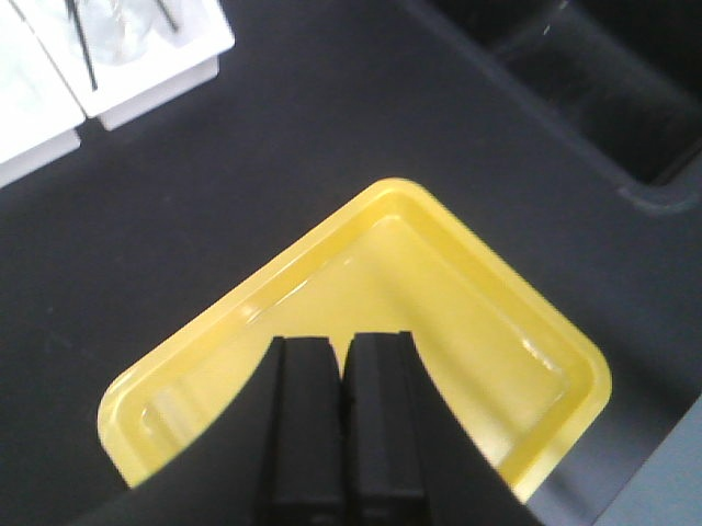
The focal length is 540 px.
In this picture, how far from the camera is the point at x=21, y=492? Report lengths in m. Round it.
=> 0.40 meters
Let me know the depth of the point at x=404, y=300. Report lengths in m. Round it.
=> 0.48 meters
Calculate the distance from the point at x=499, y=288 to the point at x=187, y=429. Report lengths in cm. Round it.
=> 28 centimeters
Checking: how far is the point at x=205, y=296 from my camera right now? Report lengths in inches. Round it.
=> 19 inches
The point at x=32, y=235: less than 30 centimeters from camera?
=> no
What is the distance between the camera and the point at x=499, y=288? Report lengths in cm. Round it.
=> 47 centimeters
